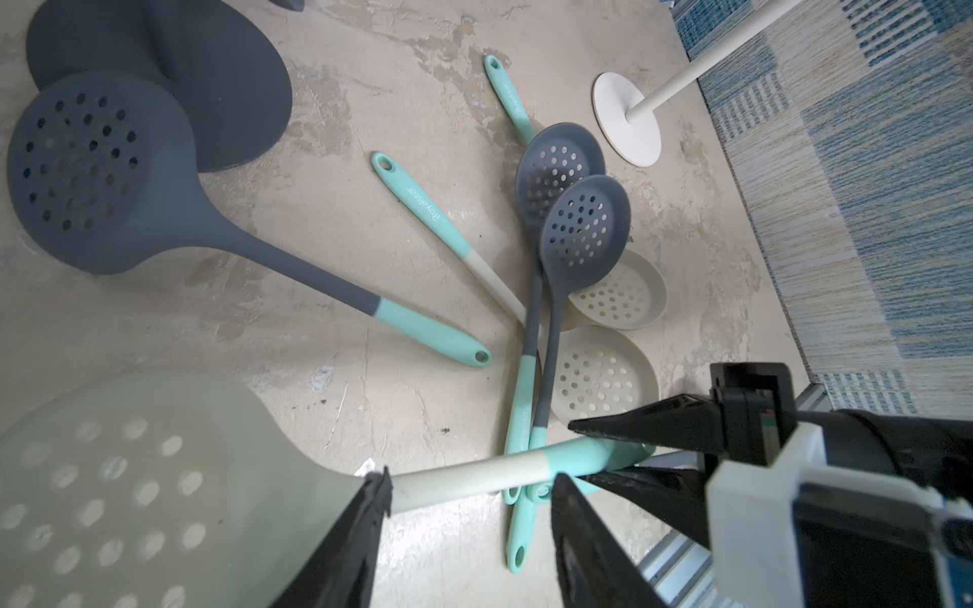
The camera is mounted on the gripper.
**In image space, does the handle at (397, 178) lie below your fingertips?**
no

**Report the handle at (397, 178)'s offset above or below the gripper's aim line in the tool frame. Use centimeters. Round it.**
up 4

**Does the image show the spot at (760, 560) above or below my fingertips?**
below

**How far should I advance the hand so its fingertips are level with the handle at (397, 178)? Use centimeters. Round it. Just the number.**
23

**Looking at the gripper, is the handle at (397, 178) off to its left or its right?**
left

